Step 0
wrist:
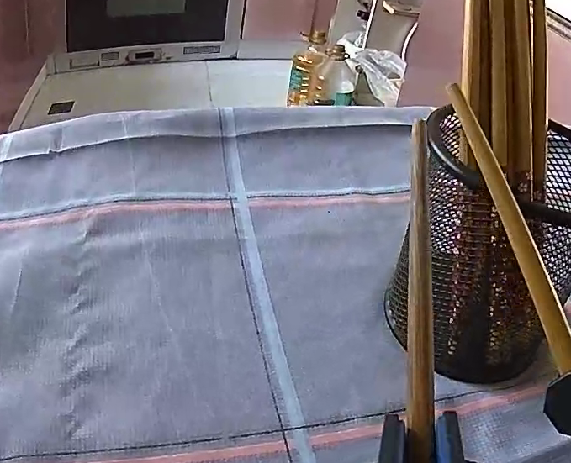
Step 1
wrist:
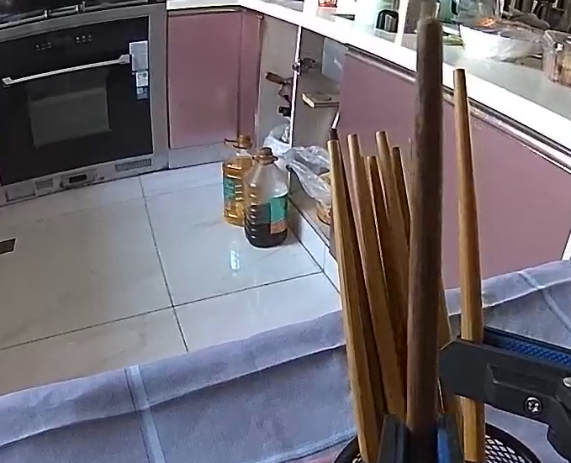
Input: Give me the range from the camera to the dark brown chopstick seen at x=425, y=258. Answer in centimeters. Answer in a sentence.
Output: From the look of it, the dark brown chopstick seen at x=425, y=258 is 10.7cm from the camera.
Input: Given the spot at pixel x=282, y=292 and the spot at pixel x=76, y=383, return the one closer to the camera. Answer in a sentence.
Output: When the spot at pixel x=282, y=292 and the spot at pixel x=76, y=383 are compared by distance to the camera, the closer is the spot at pixel x=76, y=383.
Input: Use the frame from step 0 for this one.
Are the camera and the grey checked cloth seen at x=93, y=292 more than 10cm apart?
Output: Yes
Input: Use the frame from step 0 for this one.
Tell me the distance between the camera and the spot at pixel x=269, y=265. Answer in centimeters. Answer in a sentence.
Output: The spot at pixel x=269, y=265 sits 26.3cm from the camera.
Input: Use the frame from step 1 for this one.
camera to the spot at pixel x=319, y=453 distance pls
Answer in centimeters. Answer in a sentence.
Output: The spot at pixel x=319, y=453 is at a depth of 29.0cm.
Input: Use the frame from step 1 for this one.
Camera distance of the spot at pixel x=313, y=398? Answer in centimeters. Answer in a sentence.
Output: The range from the camera to the spot at pixel x=313, y=398 is 32.2cm.
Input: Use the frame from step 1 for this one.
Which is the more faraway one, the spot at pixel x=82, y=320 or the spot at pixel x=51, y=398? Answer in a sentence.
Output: Given the spot at pixel x=82, y=320 and the spot at pixel x=51, y=398, the farther one from the lens is the spot at pixel x=82, y=320.
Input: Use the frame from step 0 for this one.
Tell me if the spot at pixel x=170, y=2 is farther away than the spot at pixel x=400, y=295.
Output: Yes
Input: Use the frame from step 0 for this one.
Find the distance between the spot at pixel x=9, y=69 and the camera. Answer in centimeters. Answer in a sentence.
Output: The distance between the lens and the spot at pixel x=9, y=69 is 164.8cm.
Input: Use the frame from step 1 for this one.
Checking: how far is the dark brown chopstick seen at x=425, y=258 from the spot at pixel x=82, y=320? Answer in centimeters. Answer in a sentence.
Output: The spot at pixel x=82, y=320 lies at a distance from the dark brown chopstick seen at x=425, y=258 of about 158.7cm.
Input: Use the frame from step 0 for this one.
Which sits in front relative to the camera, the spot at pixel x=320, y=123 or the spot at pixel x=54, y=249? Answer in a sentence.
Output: The nearer to the camera, of the spot at pixel x=320, y=123 and the spot at pixel x=54, y=249, is the spot at pixel x=54, y=249.
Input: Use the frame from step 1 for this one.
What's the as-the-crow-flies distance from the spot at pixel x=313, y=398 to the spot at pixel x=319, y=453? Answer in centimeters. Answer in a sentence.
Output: Measured point to point, the spot at pixel x=313, y=398 and the spot at pixel x=319, y=453 are 4.1cm apart.
